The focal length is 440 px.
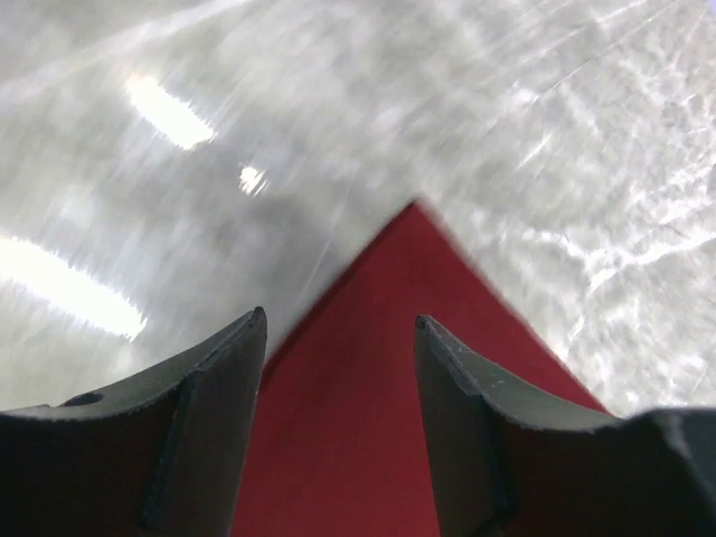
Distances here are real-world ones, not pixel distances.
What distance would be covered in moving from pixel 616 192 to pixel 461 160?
109 millimetres

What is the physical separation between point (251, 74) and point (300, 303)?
0.105 metres

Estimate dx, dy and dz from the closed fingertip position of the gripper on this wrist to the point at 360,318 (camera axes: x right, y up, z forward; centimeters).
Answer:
(0.8, -0.6, 7.6)

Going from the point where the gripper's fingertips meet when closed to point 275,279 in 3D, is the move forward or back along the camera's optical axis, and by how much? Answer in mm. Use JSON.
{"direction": "forward", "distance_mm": 57}

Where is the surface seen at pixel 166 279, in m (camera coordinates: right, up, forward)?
(-0.083, -0.003, 0.191)

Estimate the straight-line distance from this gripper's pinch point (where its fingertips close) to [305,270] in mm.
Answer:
66

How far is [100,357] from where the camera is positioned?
0.622ft

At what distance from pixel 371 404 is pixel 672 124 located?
0.245 m

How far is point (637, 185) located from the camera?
26.3cm

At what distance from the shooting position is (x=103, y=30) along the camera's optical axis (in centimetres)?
16.5

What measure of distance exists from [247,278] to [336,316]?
0.048 meters

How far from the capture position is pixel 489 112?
0.729 feet

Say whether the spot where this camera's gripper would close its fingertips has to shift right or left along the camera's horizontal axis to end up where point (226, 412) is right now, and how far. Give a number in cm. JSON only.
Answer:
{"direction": "left", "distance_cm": 2.6}

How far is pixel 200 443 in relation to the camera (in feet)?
0.298

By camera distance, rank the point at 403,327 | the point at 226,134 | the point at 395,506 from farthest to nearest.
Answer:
the point at 395,506 > the point at 403,327 > the point at 226,134

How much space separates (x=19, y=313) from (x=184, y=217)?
0.249ft

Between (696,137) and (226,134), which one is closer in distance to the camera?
(226,134)

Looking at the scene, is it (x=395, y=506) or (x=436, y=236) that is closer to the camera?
(x=436, y=236)

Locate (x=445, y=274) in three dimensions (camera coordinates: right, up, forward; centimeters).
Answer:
(4.8, -0.2, 23.5)

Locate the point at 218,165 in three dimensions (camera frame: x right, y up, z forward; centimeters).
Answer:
(-5.9, 4.6, 18.8)

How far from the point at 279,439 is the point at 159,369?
0.483ft

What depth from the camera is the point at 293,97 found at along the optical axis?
0.191 m

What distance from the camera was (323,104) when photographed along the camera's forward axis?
0.643 ft

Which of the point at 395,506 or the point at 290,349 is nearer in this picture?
the point at 290,349

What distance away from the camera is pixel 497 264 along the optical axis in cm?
24.4

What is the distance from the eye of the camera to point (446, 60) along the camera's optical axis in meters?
0.209

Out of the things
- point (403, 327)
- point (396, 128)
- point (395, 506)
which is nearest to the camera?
point (396, 128)
